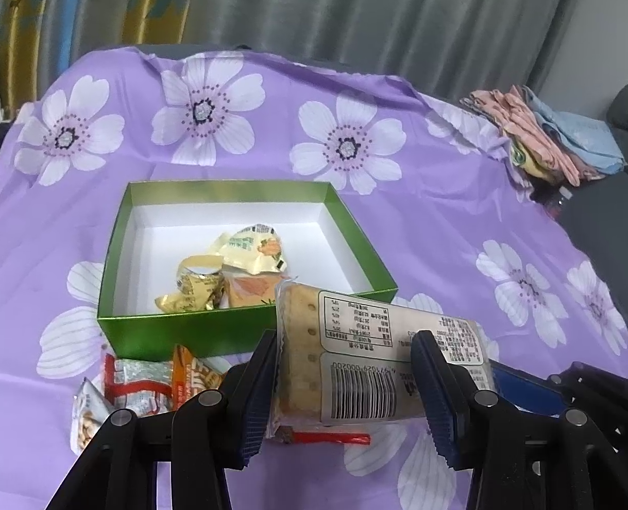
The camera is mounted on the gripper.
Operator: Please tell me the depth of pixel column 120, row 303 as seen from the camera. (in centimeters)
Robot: 27.1
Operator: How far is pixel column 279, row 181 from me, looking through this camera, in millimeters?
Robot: 406
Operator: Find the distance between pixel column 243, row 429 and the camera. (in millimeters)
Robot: 71
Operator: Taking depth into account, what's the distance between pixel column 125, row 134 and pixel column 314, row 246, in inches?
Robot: 17.3
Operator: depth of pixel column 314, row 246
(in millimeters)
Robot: 433
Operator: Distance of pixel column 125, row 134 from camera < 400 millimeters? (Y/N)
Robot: N
